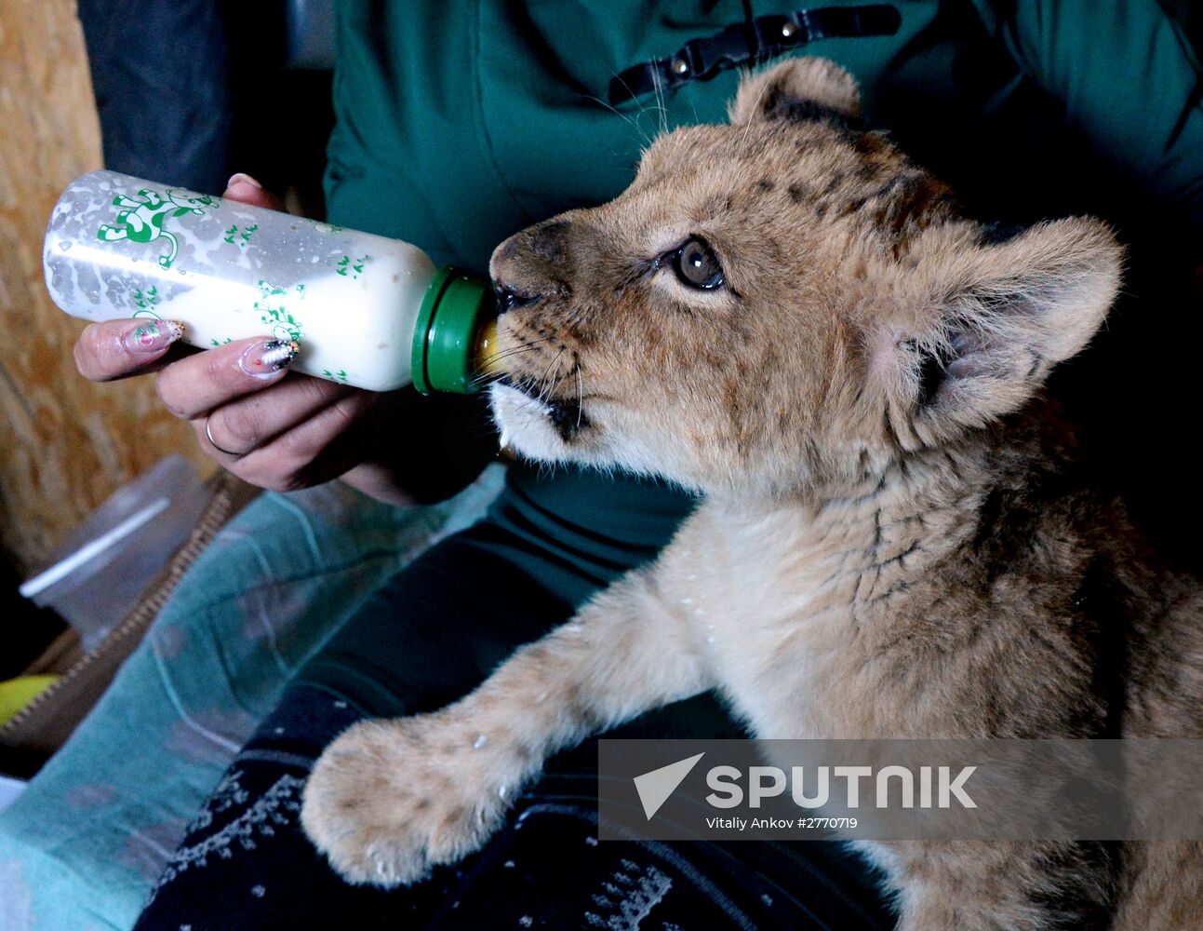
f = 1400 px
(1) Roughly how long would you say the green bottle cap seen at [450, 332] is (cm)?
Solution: 4.6 centimetres
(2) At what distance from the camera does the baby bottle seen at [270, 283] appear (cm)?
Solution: 52.5 centimetres
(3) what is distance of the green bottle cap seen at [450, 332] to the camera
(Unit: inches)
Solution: 20.6 inches
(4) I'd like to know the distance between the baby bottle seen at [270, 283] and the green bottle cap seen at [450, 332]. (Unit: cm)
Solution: 7.0 centimetres
